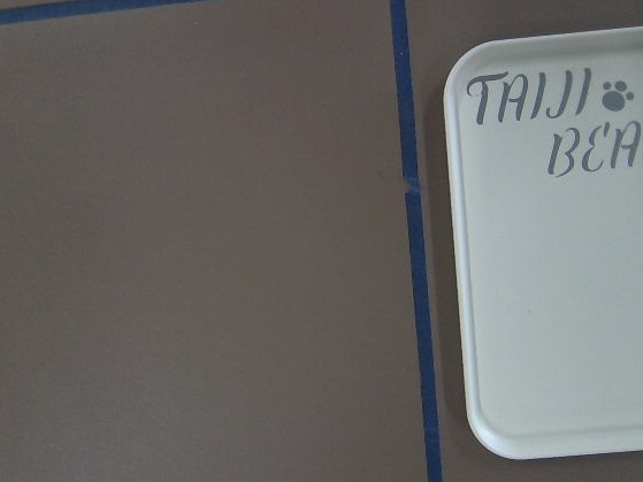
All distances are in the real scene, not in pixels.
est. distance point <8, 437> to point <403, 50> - 377 mm
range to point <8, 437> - 367 mm
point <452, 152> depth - 343 mm
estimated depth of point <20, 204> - 358 mm
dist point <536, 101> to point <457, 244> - 103 mm
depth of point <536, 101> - 344 mm
